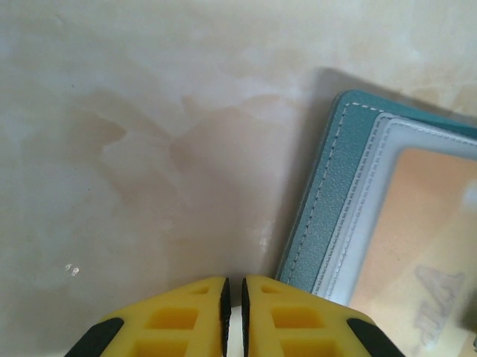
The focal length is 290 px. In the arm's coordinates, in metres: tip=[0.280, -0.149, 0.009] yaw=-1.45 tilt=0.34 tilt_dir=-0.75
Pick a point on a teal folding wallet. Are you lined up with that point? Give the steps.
Teal folding wallet: at (356, 109)
Going straight down, the gripper lands at: (236, 287)
Error right in the image: about 0.032 m
Error up in the image: about 0.057 m
Image right, in the arm's axes = (cos(yaw), sin(yaw)) = (cos(-1.45), sin(-1.45)) = (0.121, -0.993)
Image up, in the arm's axes = (-sin(yaw), cos(yaw)) = (0.993, 0.121)
Move = error right * image right + error up * image up = 0.032 * (0.121, -0.993) + 0.057 * (0.993, 0.121) = (0.060, -0.025) m
Target = tip + move = (0.280, -0.149) + (0.060, -0.025) = (0.340, -0.174) m
Length of the move = sqrt(0.060^2 + (-0.025)^2) = 0.065 m
Lined up (within 0.02 m)? 0.065 >= 0.02, so no
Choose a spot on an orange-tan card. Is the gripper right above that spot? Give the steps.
Orange-tan card: at (416, 286)
Going straight down, the gripper lands at: (236, 287)
Error right in the image: about 0.065 m
Error up in the image: about -0.006 m
Image right, in the arm's axes = (cos(yaw), sin(yaw)) = (cos(-1.45), sin(-1.45)) = (0.121, -0.993)
Image up, in the arm's axes = (-sin(yaw), cos(yaw)) = (0.993, 0.121)
Move = error right * image right + error up * image up = 0.065 * (0.121, -0.993) + (-0.006) * (0.993, 0.121) = (0.002, -0.065) m
Target = tip + move = (0.280, -0.149) + (0.002, -0.065) = (0.282, -0.214) m
Length of the move = sqrt(0.002^2 + (-0.065)^2) = 0.065 m
Lined up (within 0.02 m)? 0.065 >= 0.02, so no
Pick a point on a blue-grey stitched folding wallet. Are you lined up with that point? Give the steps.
Blue-grey stitched folding wallet: at (371, 128)
Going straight down, the gripper lands at: (236, 287)
Error right in the image: about 0.036 m
Error up in the image: about 0.051 m
Image right, in the arm's axes = (cos(yaw), sin(yaw)) = (cos(-1.45), sin(-1.45)) = (0.121, -0.993)
Image up, in the arm's axes = (-sin(yaw), cos(yaw)) = (0.993, 0.121)
Move = error right * image right + error up * image up = 0.036 * (0.121, -0.993) + 0.051 * (0.993, 0.121) = (0.055, -0.030) m
Target = tip + move = (0.280, -0.149) + (0.055, -0.030) = (0.335, -0.179) m
Length of the move = sqrt(0.055^2 + (-0.030)^2) = 0.063 m
Lined up (within 0.02 m)? 0.063 >= 0.02, so no
